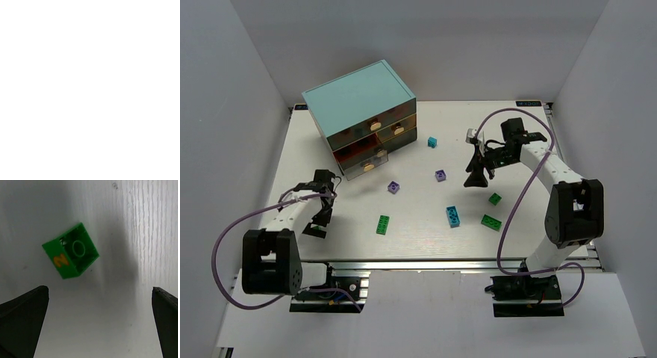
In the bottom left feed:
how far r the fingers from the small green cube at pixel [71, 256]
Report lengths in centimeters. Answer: 3.4 centimeters
